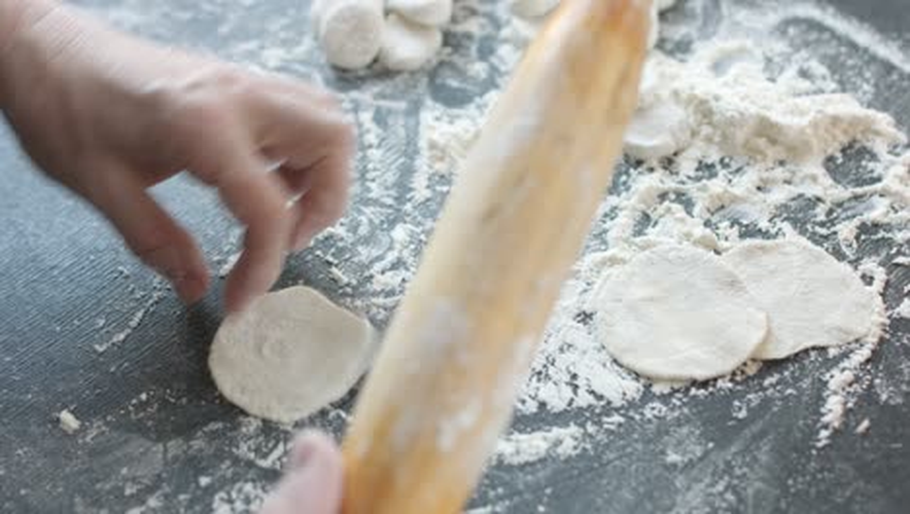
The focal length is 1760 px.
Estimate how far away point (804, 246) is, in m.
0.87
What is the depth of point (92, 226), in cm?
90.1
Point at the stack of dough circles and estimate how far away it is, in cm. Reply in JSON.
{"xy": [728, 306], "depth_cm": 84.0}
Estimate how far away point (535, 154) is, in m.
0.70
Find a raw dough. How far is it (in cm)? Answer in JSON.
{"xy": [677, 316], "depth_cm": 83.7}
